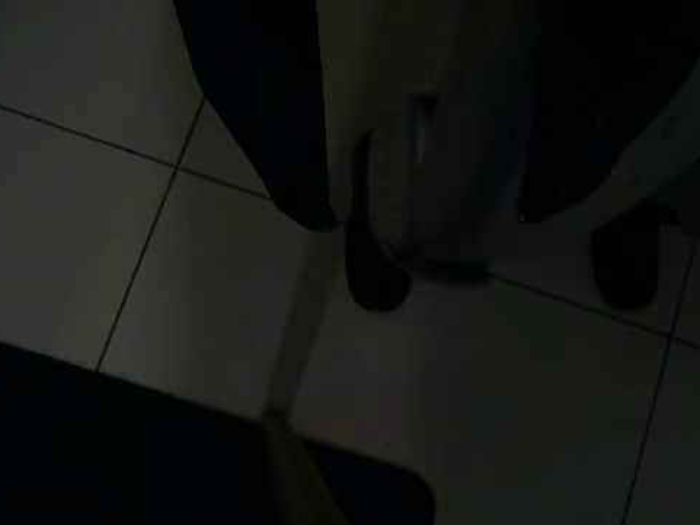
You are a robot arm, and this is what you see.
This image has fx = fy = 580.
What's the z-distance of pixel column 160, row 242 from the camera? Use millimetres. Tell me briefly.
The distance from the camera to pixel column 160, row 242 is 645 millimetres.
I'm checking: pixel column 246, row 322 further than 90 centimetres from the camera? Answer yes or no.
no
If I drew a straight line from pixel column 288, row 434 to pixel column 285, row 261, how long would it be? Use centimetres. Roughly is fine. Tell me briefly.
Pixel column 288, row 434 and pixel column 285, row 261 sit about 20 centimetres from each other.
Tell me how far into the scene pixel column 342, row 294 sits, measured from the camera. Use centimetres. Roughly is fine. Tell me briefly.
The distance from the camera to pixel column 342, row 294 is 64 centimetres.
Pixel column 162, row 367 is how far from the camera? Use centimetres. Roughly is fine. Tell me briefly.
In camera coordinates, pixel column 162, row 367 has a depth of 63 centimetres.
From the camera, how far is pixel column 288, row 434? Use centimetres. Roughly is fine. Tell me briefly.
In this image, the depth of pixel column 288, row 434 is roughly 53 centimetres.
